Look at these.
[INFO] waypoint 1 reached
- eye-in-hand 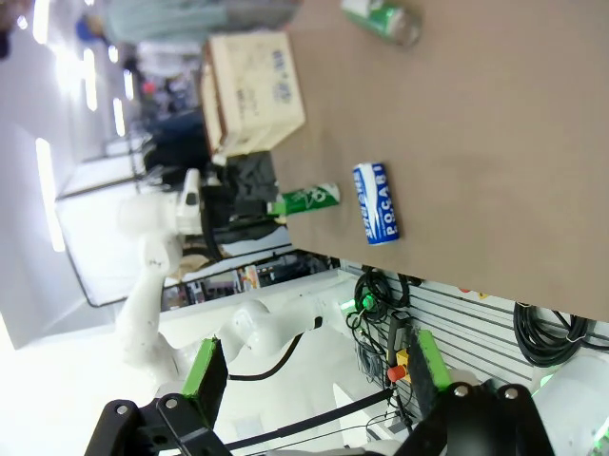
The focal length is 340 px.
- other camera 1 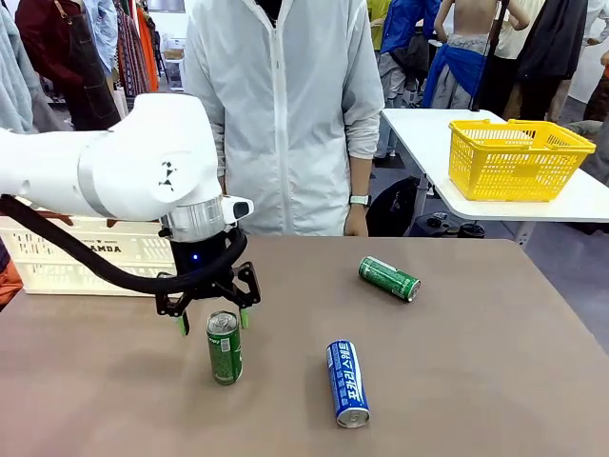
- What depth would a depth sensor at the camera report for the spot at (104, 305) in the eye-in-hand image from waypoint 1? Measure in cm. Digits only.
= 206
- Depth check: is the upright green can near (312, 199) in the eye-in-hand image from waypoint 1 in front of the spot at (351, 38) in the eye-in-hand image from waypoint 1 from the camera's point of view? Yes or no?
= no
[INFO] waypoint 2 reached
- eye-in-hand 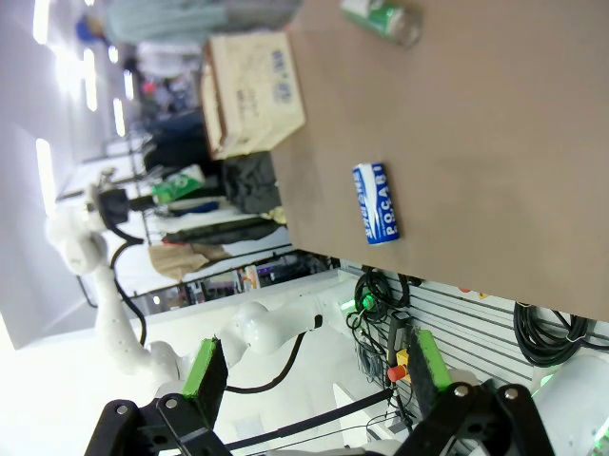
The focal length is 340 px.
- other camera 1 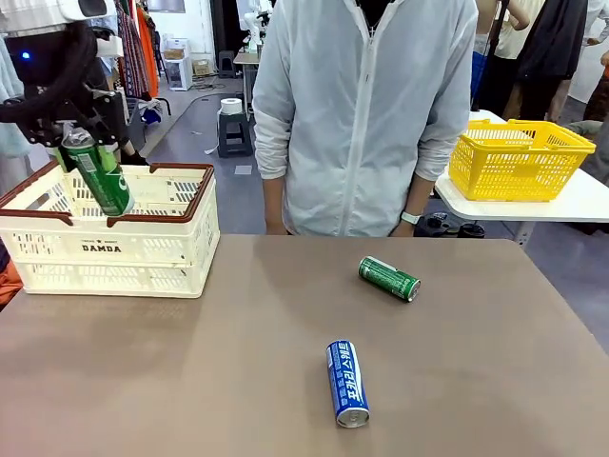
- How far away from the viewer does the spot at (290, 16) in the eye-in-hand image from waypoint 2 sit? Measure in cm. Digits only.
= 153
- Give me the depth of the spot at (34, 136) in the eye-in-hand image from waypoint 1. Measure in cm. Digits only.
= 210
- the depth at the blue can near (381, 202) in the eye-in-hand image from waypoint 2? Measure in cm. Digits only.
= 54
